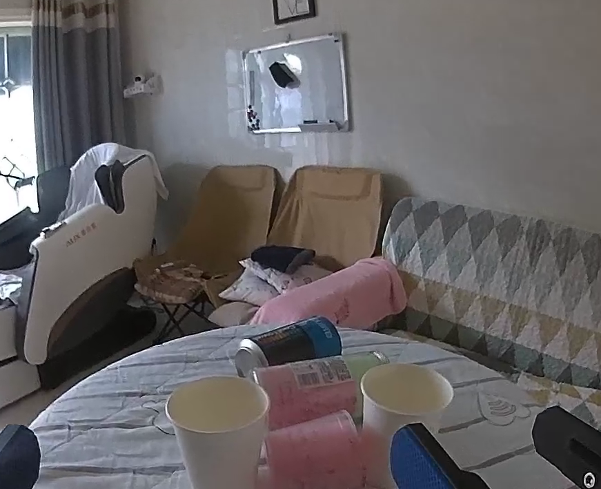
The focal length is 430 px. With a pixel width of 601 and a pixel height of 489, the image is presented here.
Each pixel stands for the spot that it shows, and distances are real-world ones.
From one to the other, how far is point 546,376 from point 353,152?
1128 millimetres

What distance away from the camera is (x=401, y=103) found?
61.88 inches

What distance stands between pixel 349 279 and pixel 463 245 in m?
0.410

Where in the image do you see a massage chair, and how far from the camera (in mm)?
[56, 292], 1473 mm

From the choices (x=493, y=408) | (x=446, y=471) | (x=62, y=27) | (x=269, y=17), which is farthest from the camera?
(x=62, y=27)

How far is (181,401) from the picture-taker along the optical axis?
276mm

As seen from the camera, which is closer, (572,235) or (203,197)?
(572,235)

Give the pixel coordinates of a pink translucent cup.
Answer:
[314,458]

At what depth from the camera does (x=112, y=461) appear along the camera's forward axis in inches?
11.74

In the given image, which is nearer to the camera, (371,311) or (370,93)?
(371,311)

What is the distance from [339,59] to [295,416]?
5.416 ft

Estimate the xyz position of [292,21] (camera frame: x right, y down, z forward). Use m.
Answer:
(0.012, -1.032, 1.778)

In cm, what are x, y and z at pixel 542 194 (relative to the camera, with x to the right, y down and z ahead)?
(84.3, -19.6, 129.6)

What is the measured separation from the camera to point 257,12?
188.3 centimetres

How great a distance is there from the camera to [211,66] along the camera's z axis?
2.136 meters

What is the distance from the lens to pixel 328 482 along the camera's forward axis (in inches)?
10.49

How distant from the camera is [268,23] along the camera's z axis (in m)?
1.855

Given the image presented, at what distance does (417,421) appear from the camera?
263 mm

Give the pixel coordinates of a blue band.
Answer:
(324, 336)

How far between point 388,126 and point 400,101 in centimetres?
11.5
